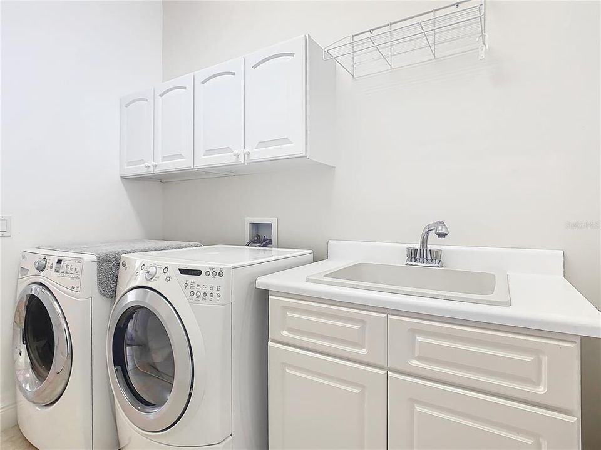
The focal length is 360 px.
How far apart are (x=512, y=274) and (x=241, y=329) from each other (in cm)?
109

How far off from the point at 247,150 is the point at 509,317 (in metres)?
1.34

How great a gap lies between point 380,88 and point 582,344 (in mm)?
1372

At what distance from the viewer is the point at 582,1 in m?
1.35

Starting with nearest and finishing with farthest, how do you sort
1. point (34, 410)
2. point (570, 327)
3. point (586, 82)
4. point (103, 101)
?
point (570, 327) < point (586, 82) < point (34, 410) < point (103, 101)

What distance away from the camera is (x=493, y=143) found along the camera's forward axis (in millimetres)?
1496

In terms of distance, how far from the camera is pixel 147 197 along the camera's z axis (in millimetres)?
2576

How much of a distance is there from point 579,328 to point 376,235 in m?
1.00

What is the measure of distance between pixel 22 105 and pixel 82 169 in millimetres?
438

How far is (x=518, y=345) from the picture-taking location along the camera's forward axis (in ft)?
2.99

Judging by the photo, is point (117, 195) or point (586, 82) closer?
point (586, 82)

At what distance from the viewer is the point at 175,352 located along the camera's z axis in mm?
1319

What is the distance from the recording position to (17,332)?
177 cm

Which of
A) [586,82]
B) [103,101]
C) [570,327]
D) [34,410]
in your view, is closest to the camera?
[570,327]

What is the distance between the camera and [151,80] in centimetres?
257

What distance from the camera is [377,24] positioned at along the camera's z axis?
5.75 ft

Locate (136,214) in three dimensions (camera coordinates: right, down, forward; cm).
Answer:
(-115, -8, 250)

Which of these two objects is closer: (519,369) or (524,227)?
(519,369)

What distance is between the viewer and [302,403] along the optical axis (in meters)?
1.26

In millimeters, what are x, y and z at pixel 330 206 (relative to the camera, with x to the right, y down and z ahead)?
(161, -100, 1927)

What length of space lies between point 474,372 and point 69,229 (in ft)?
7.23

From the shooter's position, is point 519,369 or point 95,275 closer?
point 519,369

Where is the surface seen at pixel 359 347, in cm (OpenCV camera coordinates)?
(19, 39, 115)
